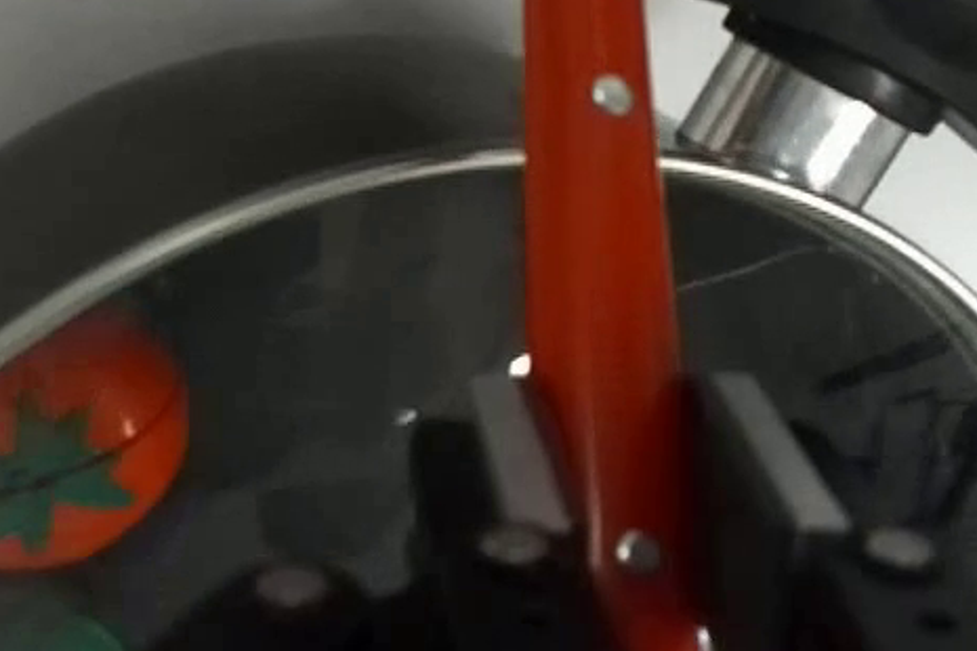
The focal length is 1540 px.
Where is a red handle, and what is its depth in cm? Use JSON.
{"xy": [599, 290], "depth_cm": 16.8}
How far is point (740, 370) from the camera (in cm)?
25.5
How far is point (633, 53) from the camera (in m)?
0.18
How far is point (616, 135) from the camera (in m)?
0.17
